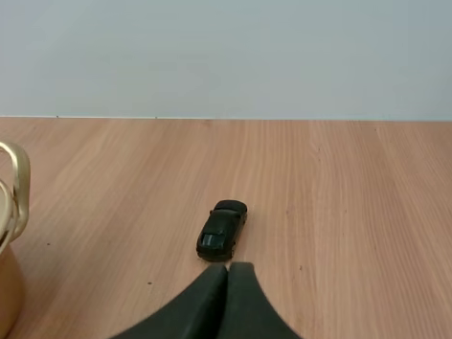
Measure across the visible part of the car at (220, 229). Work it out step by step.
Physical size ≈ 2.9 cm
Edges: (205, 224), (239, 237)
Apparent size = √((239 - 205)² + (237 - 224)²) = 36 px
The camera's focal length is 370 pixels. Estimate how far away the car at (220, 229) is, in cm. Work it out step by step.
Depth = focal length · physical size / apparent size = 370 · 2.9 / 36 = 29.8 cm
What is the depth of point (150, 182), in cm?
37.6
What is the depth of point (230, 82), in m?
0.46
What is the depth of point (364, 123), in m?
0.47
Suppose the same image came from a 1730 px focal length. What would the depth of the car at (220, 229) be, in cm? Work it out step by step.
Depth = focal length · physical size / apparent size = 1730 · 2.9 / 36 = 139.4 cm
